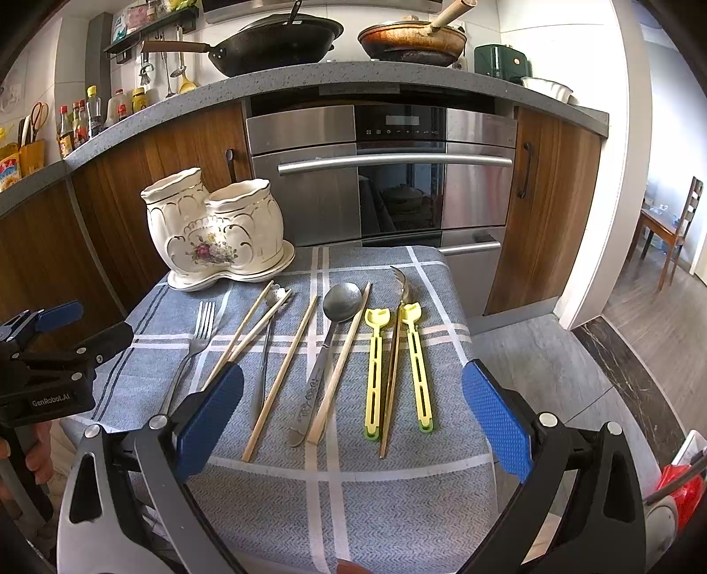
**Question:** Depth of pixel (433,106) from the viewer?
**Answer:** 43.3 centimeters

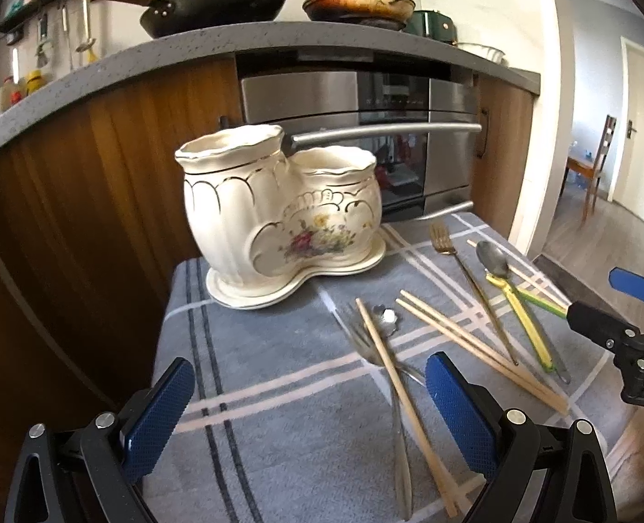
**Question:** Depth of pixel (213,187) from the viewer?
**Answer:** 18.0 centimeters

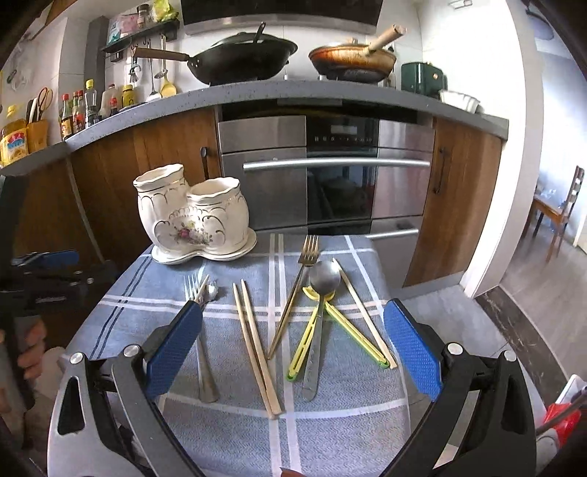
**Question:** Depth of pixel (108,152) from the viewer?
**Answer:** 40.2 centimeters

